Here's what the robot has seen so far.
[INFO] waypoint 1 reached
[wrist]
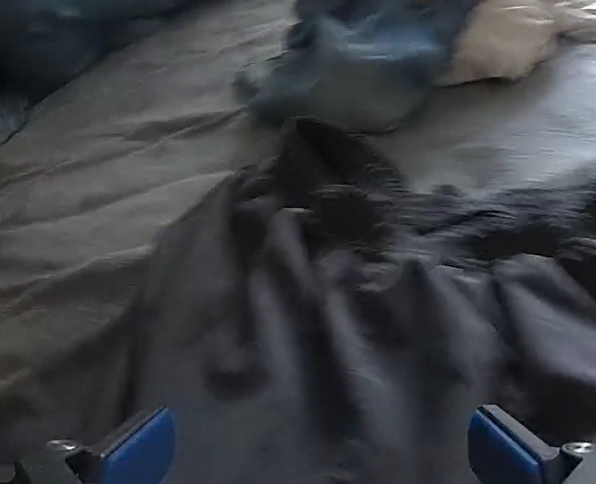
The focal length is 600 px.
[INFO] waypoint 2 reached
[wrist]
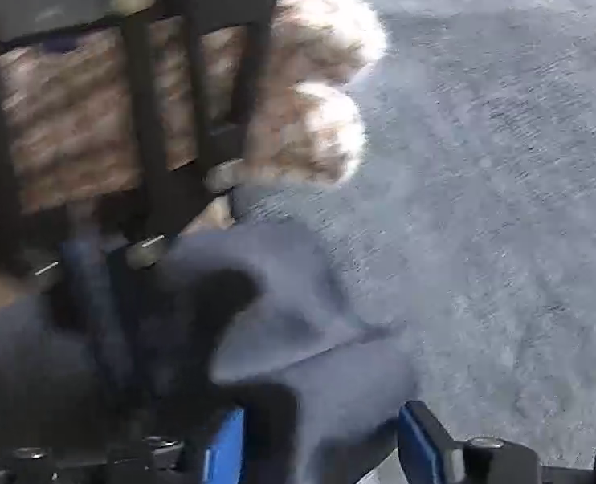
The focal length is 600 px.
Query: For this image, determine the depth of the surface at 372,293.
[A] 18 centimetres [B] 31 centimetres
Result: B
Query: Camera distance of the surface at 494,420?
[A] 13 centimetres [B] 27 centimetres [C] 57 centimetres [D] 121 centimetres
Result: B
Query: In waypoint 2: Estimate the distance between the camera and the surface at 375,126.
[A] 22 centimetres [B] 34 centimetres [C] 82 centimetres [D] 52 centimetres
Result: B
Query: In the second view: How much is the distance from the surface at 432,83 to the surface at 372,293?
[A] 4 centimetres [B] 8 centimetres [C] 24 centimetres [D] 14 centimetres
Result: D
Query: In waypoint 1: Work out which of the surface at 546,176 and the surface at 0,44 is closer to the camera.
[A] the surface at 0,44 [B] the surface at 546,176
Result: B
